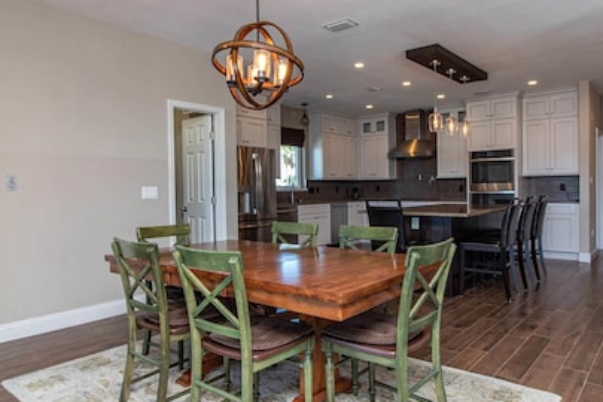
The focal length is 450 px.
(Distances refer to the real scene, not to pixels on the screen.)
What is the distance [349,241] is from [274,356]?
4.61ft

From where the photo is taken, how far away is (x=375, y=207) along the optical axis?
496cm

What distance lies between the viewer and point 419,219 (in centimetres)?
492

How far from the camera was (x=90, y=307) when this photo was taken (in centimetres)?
393

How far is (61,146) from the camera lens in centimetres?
375

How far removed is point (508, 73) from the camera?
5.56 m

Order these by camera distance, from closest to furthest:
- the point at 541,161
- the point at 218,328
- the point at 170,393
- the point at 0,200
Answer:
the point at 218,328, the point at 170,393, the point at 0,200, the point at 541,161

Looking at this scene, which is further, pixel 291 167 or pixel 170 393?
pixel 291 167

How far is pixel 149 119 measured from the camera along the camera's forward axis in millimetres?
4318

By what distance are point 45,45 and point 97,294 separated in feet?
6.87

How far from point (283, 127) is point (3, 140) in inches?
184

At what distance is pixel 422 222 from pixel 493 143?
112 inches

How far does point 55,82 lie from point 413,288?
11.0 ft

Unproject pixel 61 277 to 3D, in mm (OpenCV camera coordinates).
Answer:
(-1959, 630, 3765)

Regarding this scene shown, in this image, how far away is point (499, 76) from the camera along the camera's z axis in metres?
5.71

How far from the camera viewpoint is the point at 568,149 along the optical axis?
6373 millimetres

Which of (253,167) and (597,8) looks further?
(253,167)

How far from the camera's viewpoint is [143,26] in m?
4.04

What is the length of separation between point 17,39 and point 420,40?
135 inches

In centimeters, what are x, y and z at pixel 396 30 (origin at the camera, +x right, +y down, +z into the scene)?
(88, -155, 405)

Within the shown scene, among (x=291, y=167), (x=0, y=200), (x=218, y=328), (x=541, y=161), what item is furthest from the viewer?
(x=291, y=167)

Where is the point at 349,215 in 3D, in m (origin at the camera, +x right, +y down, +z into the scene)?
(0.96, 0.28, 8.82)

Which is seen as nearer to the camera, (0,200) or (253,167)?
(0,200)
